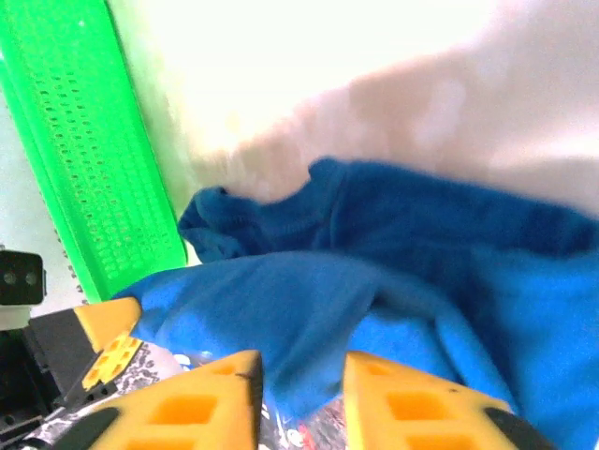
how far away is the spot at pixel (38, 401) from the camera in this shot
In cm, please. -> 23.7 centimeters
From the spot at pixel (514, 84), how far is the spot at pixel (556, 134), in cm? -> 1.9 centimeters
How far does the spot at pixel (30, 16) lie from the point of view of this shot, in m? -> 0.291 meters
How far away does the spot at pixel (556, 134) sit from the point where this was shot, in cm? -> 10.5 centimeters
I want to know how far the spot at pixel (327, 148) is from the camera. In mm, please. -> 181 millimeters
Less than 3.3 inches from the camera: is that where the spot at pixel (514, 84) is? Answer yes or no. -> no
